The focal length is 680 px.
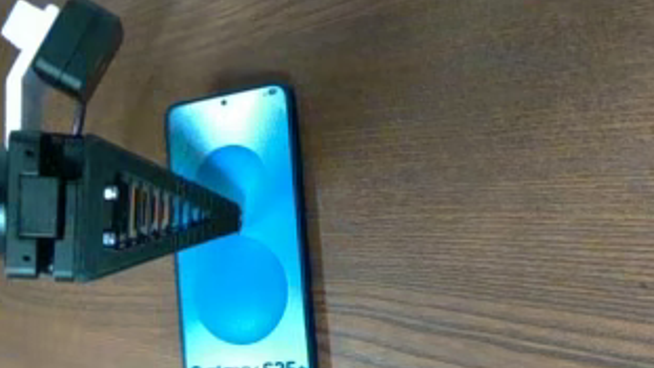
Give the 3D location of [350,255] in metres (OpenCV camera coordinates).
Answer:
(0.011, 0.034, 0.325)

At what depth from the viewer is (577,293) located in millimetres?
243

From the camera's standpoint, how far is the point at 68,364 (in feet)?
1.758

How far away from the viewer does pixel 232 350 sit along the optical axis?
354 millimetres

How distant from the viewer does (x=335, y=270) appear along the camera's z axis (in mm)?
331

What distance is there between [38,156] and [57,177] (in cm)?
1.3

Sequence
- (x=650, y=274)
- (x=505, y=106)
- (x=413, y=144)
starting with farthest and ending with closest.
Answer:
(x=413, y=144) → (x=505, y=106) → (x=650, y=274)

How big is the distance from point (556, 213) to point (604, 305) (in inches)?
1.51

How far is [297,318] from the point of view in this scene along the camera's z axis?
1.102 ft

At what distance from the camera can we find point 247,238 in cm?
35.3

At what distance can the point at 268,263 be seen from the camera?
347 millimetres

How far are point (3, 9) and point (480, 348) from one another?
570mm

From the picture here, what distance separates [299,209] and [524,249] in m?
0.123

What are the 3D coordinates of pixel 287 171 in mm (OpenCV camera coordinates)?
(-20, -6, 346)

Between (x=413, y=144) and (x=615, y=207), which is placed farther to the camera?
(x=413, y=144)

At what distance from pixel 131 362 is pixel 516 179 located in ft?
1.037

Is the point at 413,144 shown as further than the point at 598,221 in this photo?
Yes

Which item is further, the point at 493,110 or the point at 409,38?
the point at 409,38

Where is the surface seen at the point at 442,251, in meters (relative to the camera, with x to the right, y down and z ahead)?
(0.049, 0.029, 0.287)

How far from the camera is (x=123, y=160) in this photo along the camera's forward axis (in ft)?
1.057

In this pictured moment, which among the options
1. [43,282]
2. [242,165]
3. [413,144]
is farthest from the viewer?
[43,282]

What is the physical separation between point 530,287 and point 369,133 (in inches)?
4.21

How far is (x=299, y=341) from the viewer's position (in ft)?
1.096
